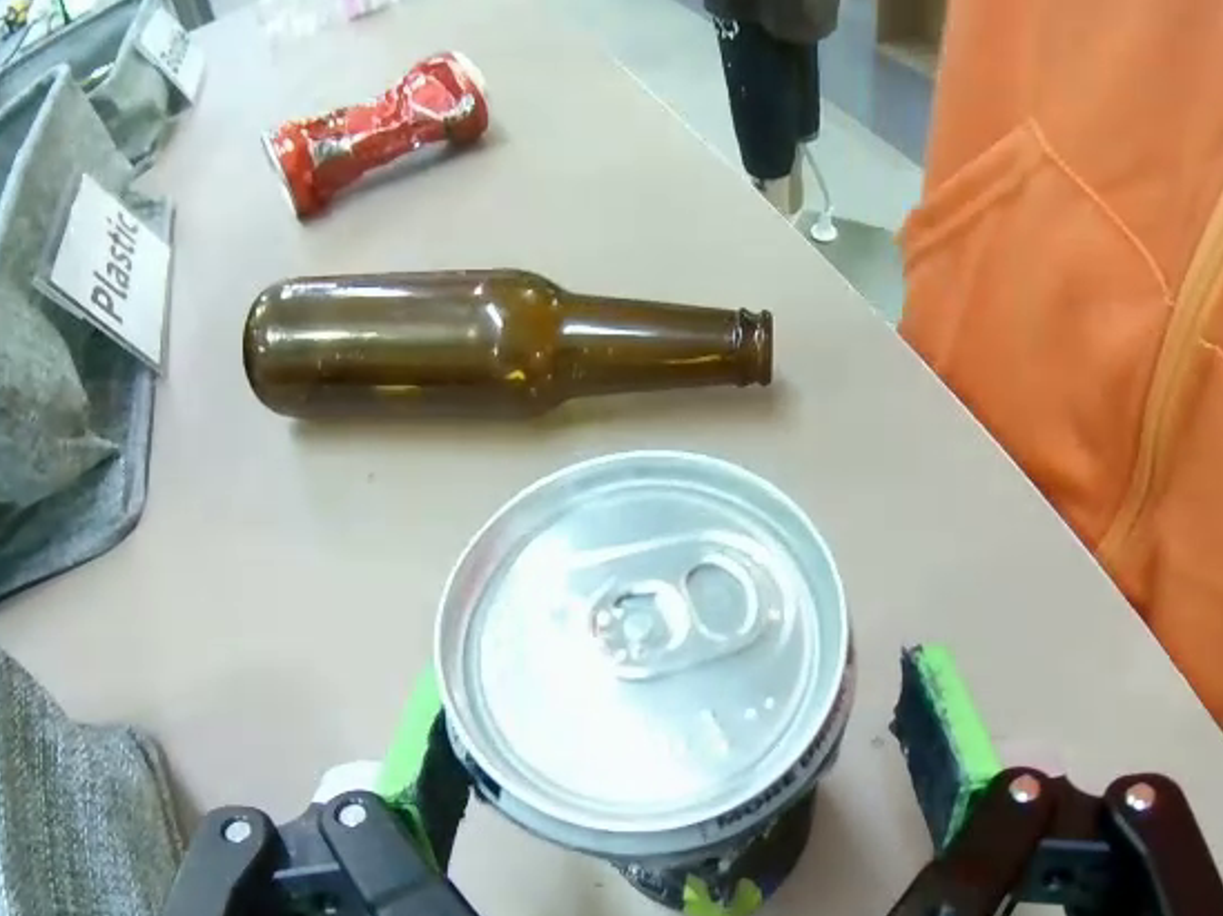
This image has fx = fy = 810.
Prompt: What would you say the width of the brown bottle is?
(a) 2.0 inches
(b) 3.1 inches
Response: a

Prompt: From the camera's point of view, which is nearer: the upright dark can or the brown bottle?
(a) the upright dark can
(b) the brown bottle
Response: a

